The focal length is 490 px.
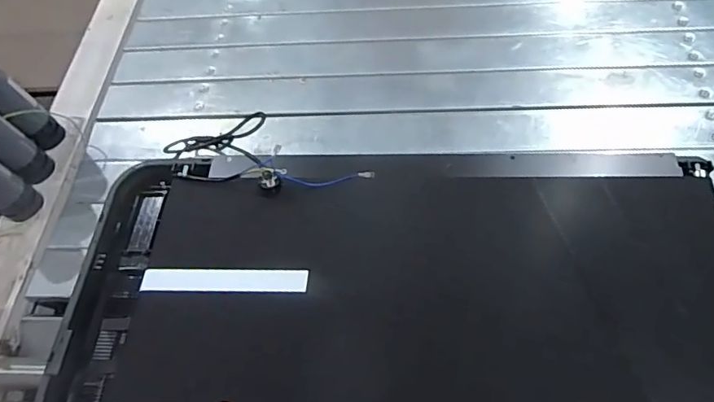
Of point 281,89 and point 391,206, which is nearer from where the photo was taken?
point 391,206

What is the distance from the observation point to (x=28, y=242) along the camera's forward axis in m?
0.996

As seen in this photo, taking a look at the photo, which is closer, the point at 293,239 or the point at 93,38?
the point at 293,239

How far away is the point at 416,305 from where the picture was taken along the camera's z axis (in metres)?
0.790

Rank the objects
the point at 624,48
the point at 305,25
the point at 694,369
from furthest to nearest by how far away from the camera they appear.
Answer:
the point at 305,25, the point at 624,48, the point at 694,369

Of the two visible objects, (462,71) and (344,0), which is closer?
(462,71)

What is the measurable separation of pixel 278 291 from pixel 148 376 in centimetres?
21.5

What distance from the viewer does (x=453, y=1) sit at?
1.199 m

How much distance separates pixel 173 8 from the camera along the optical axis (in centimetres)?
125.9

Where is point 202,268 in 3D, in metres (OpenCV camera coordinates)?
(-0.250, 0.112, 0.851)

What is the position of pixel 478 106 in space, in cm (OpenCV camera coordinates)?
(24.4, -18.9, 96.8)

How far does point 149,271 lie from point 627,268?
76.3 cm

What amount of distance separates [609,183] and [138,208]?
32.88 inches

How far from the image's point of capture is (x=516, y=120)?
0.946 m

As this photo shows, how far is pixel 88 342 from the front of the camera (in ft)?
2.803

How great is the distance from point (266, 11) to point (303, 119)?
1.192ft

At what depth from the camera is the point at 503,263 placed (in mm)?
759

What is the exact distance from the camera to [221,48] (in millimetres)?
1181

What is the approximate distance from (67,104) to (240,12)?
434mm

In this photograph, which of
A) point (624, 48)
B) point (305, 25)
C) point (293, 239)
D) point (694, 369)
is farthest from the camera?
point (305, 25)

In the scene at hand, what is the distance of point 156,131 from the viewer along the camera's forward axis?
110.1cm

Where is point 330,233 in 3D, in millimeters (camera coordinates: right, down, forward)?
(-39, 53, 816)

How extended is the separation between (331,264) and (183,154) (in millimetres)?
410
